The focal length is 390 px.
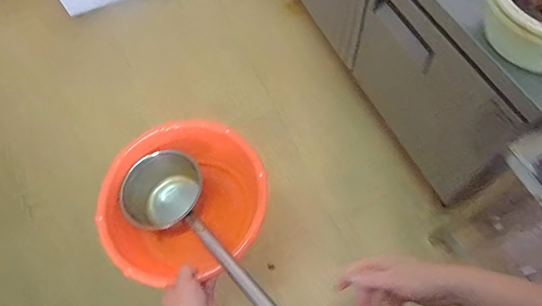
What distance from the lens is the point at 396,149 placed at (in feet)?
4.791

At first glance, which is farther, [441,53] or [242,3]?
[242,3]

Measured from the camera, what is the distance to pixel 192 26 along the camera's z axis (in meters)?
2.000

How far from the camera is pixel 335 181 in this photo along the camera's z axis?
1.524 m

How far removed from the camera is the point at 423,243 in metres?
1.361

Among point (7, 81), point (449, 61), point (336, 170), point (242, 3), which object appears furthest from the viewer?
point (242, 3)

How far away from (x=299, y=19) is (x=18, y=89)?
1.341 meters

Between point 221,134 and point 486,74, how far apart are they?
0.638m

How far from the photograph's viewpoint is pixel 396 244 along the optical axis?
4.562 ft

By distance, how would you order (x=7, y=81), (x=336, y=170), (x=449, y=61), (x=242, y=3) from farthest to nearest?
(x=242, y=3) > (x=7, y=81) > (x=336, y=170) > (x=449, y=61)

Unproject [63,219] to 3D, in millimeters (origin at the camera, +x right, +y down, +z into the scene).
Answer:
(-866, 276, 1610)

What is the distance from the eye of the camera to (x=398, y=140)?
1.452 meters

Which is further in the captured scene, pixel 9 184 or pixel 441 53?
pixel 9 184

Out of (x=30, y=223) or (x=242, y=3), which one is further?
(x=242, y=3)

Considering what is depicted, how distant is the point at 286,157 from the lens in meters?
1.589

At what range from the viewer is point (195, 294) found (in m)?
0.560

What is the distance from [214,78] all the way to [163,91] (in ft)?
0.865

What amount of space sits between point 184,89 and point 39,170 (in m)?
0.737

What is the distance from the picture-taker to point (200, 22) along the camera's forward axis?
78.72 inches

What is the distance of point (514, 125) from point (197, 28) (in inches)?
61.34

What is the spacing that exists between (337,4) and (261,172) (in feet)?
3.381

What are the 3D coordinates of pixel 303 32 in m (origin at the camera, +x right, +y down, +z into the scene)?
(0.158, -0.574, 1.848)

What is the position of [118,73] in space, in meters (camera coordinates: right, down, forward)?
(-0.761, -0.397, 1.919)
